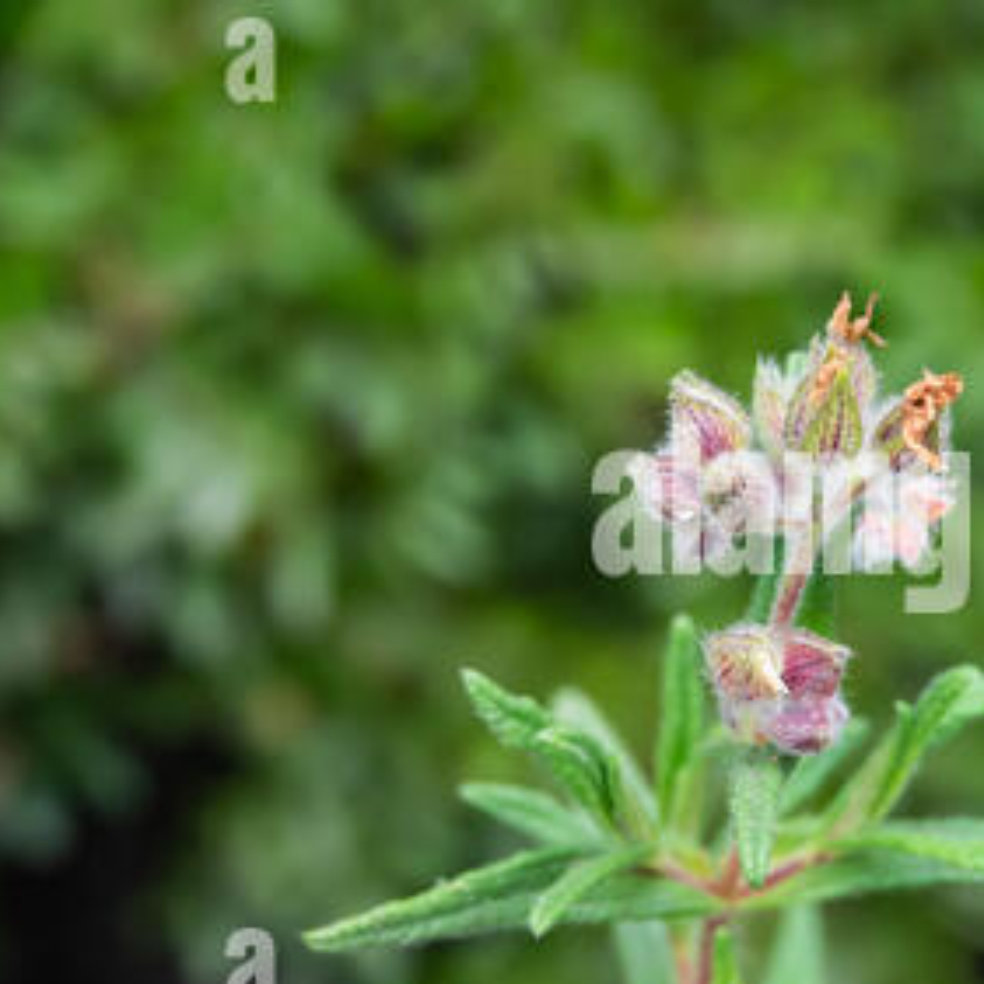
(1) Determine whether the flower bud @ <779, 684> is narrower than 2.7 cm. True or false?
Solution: true
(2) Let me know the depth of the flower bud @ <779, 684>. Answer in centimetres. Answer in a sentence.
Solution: The range from the camera to the flower bud @ <779, 684> is 22.3 cm.
